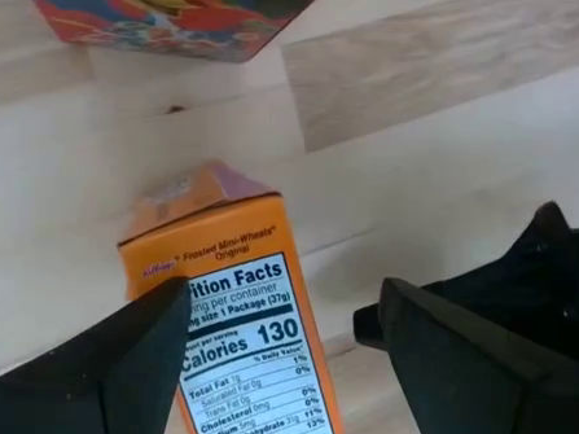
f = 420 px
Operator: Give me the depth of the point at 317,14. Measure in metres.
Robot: 0.177 metres.
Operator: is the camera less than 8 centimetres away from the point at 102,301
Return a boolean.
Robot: False
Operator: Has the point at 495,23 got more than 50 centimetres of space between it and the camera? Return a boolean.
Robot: False
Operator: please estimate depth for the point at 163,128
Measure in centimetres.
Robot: 16.3 centimetres.
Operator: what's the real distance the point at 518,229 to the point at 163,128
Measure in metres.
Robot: 0.187 metres.
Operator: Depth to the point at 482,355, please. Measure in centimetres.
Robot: 7.1 centimetres.
